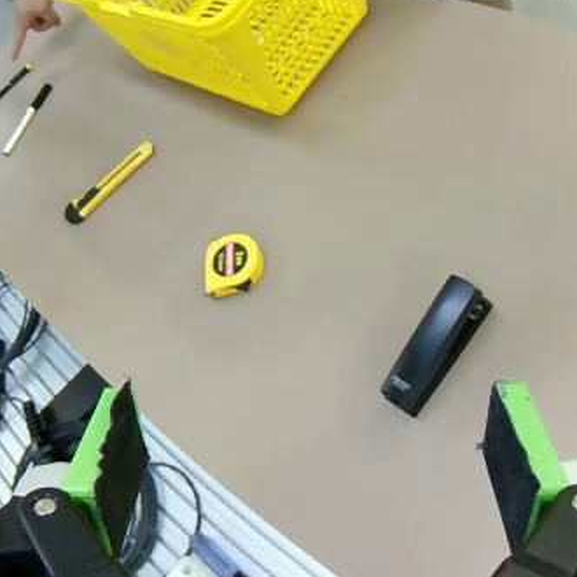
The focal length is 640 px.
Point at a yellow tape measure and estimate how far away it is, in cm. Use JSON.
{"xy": [233, 256], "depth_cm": 63.5}
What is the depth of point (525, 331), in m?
0.510
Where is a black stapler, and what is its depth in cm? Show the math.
Position in the image: (458, 308)
Endpoints: (392, 403), (475, 286)
Apparent span = √((475 − 392)² + (403 − 286)²) = 143 px
True span ≈ 11.5 cm
Depth = focal length × true span / apparent span = 640 × 11.5 / 143 = 51.5 cm
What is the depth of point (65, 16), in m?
1.082
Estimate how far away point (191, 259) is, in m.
0.678
